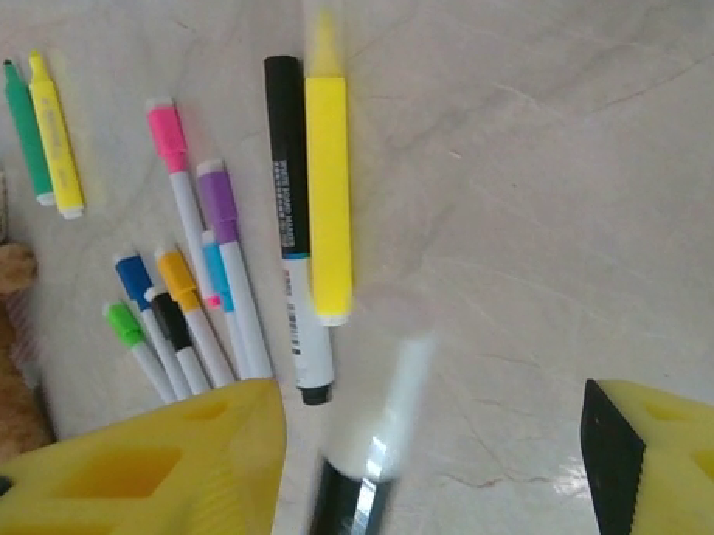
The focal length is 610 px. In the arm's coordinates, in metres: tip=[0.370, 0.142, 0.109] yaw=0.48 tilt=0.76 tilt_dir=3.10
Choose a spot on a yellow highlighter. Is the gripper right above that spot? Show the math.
Yellow highlighter: pixel (47, 104)
Where the gripper would land: (657, 276)
Error right in the image ≈ -0.418 m
Error up in the image ≈ 0.056 m
Image right, in the arm's axes = (cos(yaw), sin(yaw)) = (cos(0.48), sin(0.48)) = (0.887, 0.462)
Image up, in the arm's axes = (-sin(yaw), cos(yaw)) = (-0.462, 0.887)
Move = error right × image right + error up × image up = -0.418 × (0.887, 0.462) + 0.056 × (-0.462, 0.887) = (-0.397, -0.143) m
New position = tip + move = (0.370, 0.142) + (-0.397, -0.143) = (-0.027, -0.001) m
Distance to move = √((-0.397)² + (-0.143)²) = 0.422 m
Lined up (within 0.02 m)? 0.422 ≥ 0.02, so no
